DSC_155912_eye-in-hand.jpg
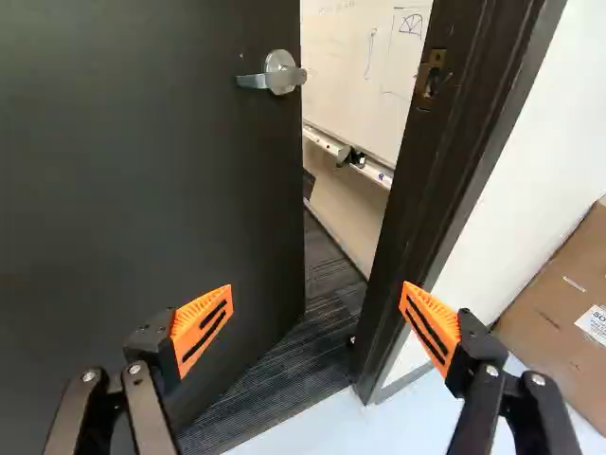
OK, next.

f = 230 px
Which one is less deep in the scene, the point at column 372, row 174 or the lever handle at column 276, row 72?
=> Going with the lever handle at column 276, row 72.
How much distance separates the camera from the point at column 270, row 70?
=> 47.5 cm.
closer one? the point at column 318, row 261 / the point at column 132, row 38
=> The point at column 132, row 38, it seems.
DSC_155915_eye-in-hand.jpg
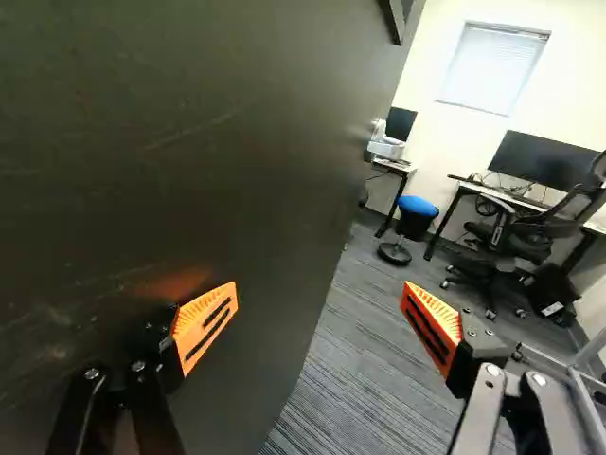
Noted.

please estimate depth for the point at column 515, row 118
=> The camera is 205.6 cm from the point at column 515, row 118.
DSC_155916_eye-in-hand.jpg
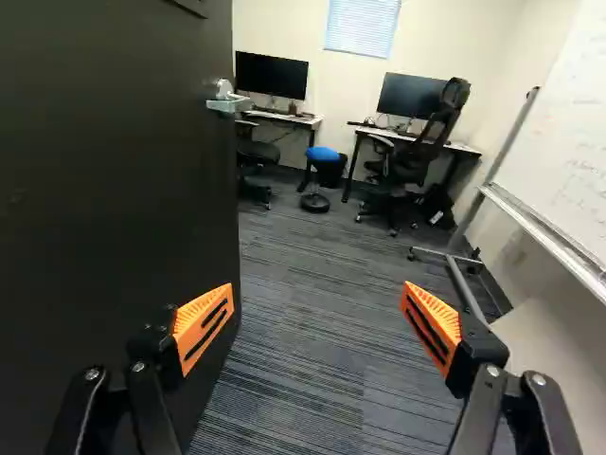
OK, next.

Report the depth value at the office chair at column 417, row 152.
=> Roughly 182.9 cm from the viewpoint.
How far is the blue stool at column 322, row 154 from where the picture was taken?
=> It's 199.7 cm away.
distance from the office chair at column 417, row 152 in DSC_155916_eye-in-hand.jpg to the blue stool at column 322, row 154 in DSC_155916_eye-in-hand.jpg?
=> About 78.3 cm apart.
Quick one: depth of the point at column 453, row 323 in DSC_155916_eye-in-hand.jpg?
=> 13.1 cm, roughly.
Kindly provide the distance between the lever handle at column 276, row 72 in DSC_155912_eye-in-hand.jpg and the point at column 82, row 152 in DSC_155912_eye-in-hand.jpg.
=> Around 35.7 cm, point to point.
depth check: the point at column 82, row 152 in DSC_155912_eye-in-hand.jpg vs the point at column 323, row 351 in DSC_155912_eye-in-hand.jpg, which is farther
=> Farther: the point at column 323, row 351 in DSC_155912_eye-in-hand.jpg
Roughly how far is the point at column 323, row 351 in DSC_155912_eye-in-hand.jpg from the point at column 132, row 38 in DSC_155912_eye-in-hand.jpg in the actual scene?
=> The distance is about 110.3 cm.
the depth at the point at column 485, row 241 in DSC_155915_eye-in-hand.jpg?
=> Roughly 173.2 cm from the viewpoint.
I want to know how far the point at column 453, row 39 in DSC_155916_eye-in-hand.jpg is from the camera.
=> It's about 215.2 cm away.
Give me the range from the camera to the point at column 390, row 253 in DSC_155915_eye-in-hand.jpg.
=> It's about 213.3 cm away.
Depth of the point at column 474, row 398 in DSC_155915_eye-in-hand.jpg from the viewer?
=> The point at column 474, row 398 in DSC_155915_eye-in-hand.jpg sits about 9.0 cm away.
